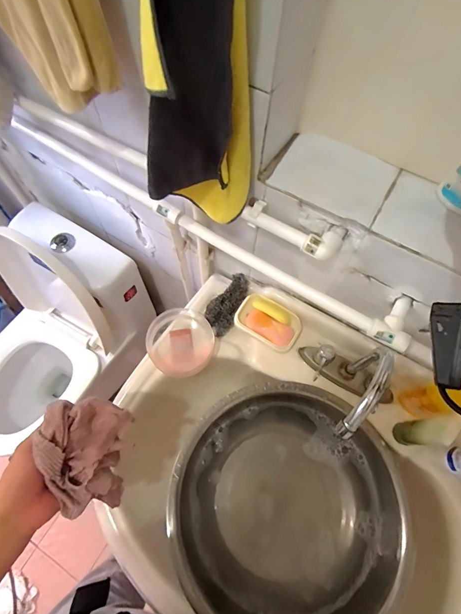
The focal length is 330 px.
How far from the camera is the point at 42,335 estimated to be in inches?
43.12

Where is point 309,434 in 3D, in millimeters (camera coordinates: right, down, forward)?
(150, 243, 638)

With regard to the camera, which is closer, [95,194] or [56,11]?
[56,11]

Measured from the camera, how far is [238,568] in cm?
54.8

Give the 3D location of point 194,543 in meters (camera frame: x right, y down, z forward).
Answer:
(-0.059, 0.391, 0.554)

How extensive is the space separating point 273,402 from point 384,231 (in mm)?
382

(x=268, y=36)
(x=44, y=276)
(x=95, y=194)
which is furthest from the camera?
(x=44, y=276)

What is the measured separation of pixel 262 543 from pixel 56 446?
1.335 feet

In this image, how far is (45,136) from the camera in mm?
653

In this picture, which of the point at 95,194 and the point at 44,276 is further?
the point at 44,276

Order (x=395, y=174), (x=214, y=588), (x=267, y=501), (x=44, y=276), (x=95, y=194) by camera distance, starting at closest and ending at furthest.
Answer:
(x=395, y=174) → (x=214, y=588) → (x=267, y=501) → (x=95, y=194) → (x=44, y=276)

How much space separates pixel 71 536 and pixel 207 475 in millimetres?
1027

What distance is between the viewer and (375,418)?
0.61 m

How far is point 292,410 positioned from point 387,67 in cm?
55.4

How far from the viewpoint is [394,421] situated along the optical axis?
1.961 ft

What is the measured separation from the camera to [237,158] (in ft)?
1.33

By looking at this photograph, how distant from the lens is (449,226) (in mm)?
432

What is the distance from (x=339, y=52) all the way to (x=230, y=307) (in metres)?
0.41

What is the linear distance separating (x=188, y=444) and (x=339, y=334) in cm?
34.0

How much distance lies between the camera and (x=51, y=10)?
0.31 meters

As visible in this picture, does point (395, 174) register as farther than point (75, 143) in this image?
No

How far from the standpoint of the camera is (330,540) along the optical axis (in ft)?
1.86

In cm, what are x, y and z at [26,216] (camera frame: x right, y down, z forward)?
(-56.0, -25.0, 91.0)
